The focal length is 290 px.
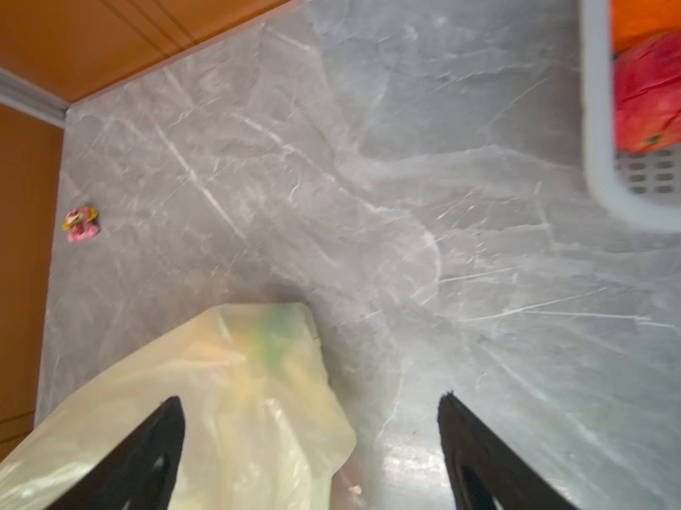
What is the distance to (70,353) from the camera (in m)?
0.487

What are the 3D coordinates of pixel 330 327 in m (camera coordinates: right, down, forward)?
(-0.013, 0.079, 0.340)

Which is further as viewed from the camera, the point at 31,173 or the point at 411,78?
the point at 31,173

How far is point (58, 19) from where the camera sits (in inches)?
16.29

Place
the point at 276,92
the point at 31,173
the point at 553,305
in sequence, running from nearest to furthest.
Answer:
the point at 553,305 → the point at 276,92 → the point at 31,173

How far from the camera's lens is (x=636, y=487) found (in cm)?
25.4

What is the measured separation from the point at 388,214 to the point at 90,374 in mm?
564

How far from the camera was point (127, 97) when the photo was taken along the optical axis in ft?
1.656

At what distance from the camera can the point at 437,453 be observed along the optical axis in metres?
0.296

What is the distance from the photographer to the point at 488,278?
0.297 m

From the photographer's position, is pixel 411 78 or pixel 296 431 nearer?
pixel 296 431

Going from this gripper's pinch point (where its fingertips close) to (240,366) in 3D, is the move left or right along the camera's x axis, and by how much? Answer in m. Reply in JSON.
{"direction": "left", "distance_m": 0.071}

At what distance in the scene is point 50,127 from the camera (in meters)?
0.572

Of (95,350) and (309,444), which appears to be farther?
(95,350)

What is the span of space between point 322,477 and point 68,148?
761 mm

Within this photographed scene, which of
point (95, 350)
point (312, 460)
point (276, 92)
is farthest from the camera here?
point (95, 350)

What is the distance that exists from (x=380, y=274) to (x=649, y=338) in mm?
218

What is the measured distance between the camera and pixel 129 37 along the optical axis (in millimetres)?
458

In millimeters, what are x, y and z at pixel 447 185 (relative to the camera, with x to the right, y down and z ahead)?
(112, -69, 316)

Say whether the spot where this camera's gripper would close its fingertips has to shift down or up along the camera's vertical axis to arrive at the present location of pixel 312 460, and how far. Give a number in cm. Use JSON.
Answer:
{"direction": "down", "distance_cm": 9.3}

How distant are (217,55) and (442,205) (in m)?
0.418

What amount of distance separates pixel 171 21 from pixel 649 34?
0.588m

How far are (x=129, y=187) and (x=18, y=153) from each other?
0.299m

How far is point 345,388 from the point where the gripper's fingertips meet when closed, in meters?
0.251

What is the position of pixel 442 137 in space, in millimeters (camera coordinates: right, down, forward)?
(109, -121, 322)

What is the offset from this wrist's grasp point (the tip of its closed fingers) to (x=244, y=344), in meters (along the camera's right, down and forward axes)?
(-0.074, 0.025, 0.151)

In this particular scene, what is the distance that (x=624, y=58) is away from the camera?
230 mm
